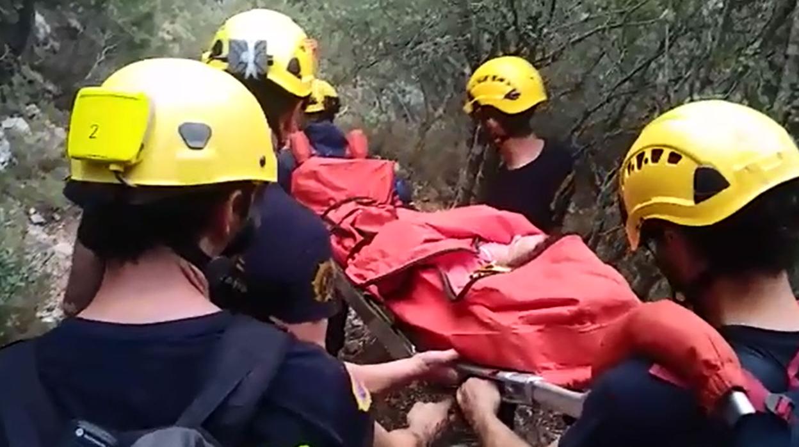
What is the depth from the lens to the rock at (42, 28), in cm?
1262.5
